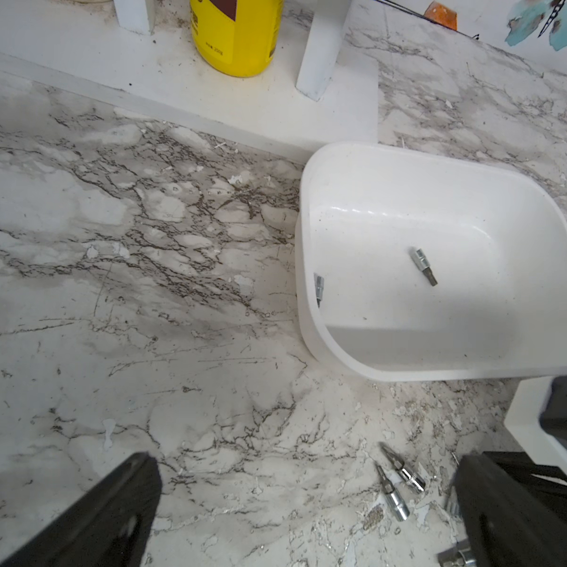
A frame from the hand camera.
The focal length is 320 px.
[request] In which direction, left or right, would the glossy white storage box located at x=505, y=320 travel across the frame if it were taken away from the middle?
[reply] right
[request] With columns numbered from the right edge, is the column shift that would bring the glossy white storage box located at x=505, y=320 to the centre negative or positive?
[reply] positive
